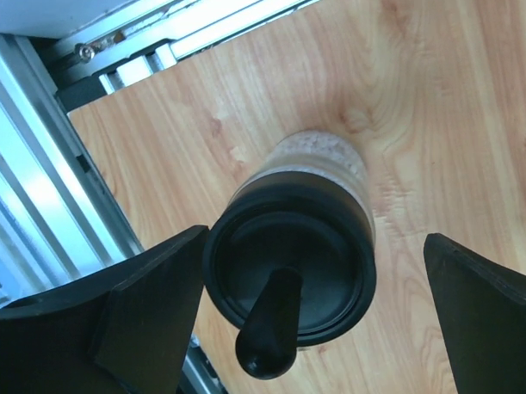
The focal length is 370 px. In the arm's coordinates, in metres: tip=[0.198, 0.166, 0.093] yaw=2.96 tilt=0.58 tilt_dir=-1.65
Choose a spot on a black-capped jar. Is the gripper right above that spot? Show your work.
Black-capped jar: at (290, 269)
Where the gripper would land: (315, 237)
Gap right in the image ≈ -0.006 m
Gap up in the image ≈ 0.000 m
Image right, in the arm's axes = (cos(yaw), sin(yaw)) = (cos(2.96), sin(2.96)) = (-0.984, 0.181)
Image up, in the arm's axes = (-sin(yaw), cos(yaw)) = (-0.181, -0.984)
Move = gap right × image right + gap up × image up = -0.006 × (-0.984, 0.181) + 0.000 × (-0.181, -0.984) = (0.006, -0.001) m
Target = tip + move = (0.198, 0.166) + (0.006, -0.001) = (0.204, 0.165) m
Distance to move = √(0.006² + (-0.001)²) = 0.006 m
Lined up (within 0.02 m)? 0.006 < 0.02, so yes
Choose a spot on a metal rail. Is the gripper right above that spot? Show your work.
Metal rail: at (23, 179)
Where the gripper would land: (315, 237)
Gap right in the image ≈ -0.201 m
Gap up in the image ≈ -0.005 m (as if seen from straight overhead; perspective puts the point's pixel above the landing spot)
Image right, in the arm's axes = (cos(yaw), sin(yaw)) = (cos(2.96), sin(2.96)) = (-0.984, 0.181)
Image up, in the arm's axes = (-sin(yaw), cos(yaw)) = (-0.181, -0.984)
Move = gap right × image right + gap up × image up = -0.201 × (-0.984, 0.181) + (-0.005) × (-0.181, -0.984) = (0.199, -0.031) m
Target = tip + move = (0.198, 0.166) + (0.199, -0.031) = (0.397, 0.135) m
Distance to move = √(0.199² + (-0.031)²) = 0.201 m
Lined up (within 0.02 m)? 0.201 ≥ 0.02, so no
